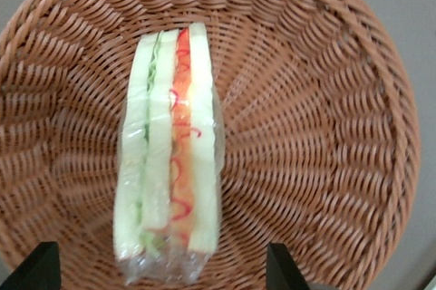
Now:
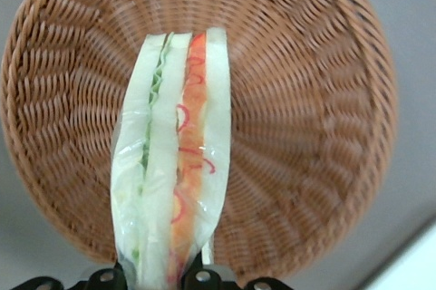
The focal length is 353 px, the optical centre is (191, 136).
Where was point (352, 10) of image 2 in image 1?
[364, 32]
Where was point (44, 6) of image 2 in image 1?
[23, 44]
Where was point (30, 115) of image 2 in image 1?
[6, 169]
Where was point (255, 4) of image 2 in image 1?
[254, 33]
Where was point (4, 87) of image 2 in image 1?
out of view
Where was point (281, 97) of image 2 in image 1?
[288, 129]
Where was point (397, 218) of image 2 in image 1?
[416, 249]
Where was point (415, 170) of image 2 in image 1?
[429, 196]
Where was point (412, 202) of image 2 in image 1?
[430, 230]
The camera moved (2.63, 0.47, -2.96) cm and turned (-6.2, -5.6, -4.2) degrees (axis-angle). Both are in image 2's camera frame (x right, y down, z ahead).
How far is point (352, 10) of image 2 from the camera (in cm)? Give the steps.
Same point in image 1: (364, 32)
Lens distortion: small
With the camera's turn undone = (364, 32) rotated by (6.2, 5.6, 4.2) degrees = (426, -3)
Disparity in x = 426 - 352 = 74 px
Pixels from centre = 426 - 191 = 235 px
Depth = (focal length * move right - pixels from centre * move ahead) / disparity = (353 * 2.63 - 235 * (-2.96)) / 74 = (928.39 - (-695.6)) / 74 = 1623.99 / 74 = 21.9 cm
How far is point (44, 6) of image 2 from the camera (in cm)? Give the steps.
Same point in image 1: (23, 44)
Lens distortion: small
With the camera's turn undone = (23, 44) rotated by (6.2, 5.6, 4.2) degrees = (67, -4)
Disparity in x = 67 - 44 = 23 px
Pixels from centre = 67 - 191 = -124 px
Depth = (focal length * move right - pixels from centre * move ahead) / disparity = (353 * 2.63 - (-124) * (-2.96)) / 23 = (928.39 - 367.04) / 23 = 561.35 / 23 = 24.4 cm
